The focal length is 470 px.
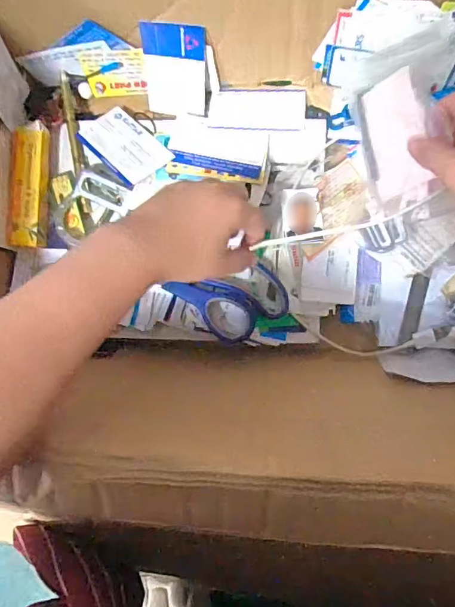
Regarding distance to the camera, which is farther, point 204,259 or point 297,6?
point 297,6

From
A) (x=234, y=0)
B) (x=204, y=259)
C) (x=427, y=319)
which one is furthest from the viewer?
(x=427, y=319)

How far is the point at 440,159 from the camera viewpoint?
300 mm

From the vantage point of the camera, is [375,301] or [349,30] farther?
[375,301]

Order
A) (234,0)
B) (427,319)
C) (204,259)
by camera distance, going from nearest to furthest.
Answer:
(204,259), (234,0), (427,319)

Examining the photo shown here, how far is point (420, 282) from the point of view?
0.426 meters

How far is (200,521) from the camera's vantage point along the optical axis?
0.239 metres

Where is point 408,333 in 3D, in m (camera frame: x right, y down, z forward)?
(0.165, 0.027, 0.431)

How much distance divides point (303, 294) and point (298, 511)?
0.754 feet

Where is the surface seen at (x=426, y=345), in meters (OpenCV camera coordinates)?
(0.178, 0.038, 0.422)

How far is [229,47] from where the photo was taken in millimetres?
416

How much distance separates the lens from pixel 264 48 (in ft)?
1.363

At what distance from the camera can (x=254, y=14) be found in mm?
382

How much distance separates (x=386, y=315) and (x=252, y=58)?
26.2cm

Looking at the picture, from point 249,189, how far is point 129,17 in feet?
0.563

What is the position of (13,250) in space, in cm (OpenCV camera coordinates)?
(-20.0, -5.0, 44.3)

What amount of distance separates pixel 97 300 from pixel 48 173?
25.8 cm

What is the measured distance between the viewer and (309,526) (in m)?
0.236

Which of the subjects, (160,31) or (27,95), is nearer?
(160,31)

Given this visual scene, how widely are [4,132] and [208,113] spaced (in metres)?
0.187

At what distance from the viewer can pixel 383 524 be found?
9.02 inches

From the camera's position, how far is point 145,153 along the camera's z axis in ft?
1.419

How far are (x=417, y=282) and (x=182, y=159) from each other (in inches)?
9.44
